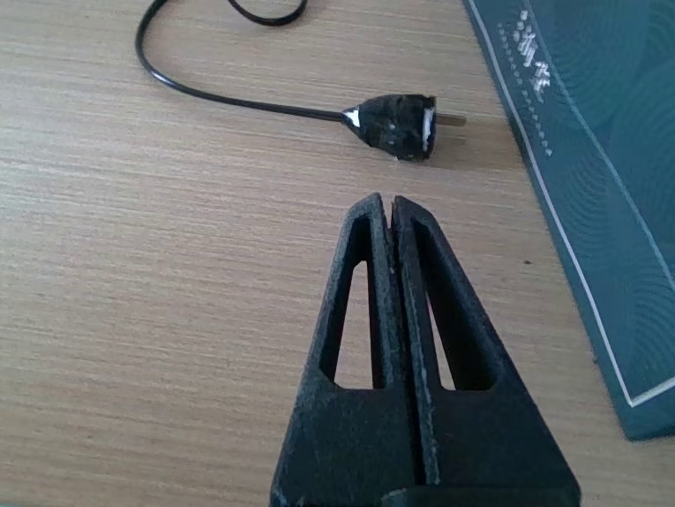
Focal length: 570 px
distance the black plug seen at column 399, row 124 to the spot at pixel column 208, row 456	0.189 m
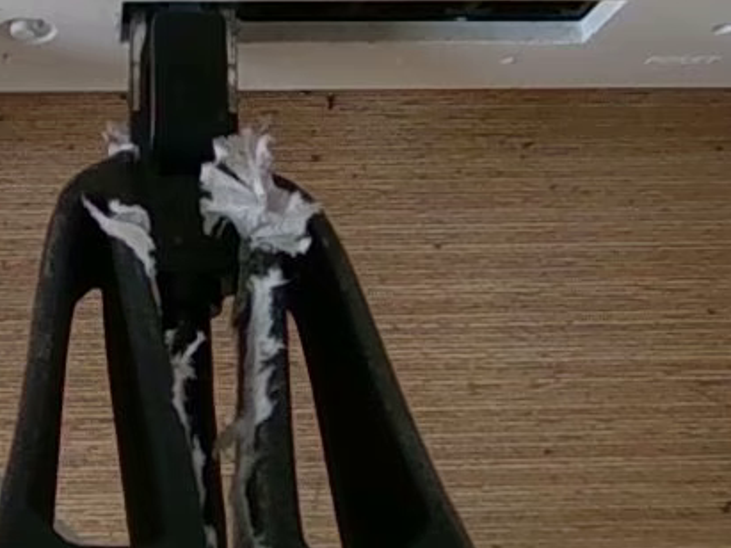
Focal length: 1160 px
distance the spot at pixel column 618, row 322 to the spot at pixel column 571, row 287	0.008 m
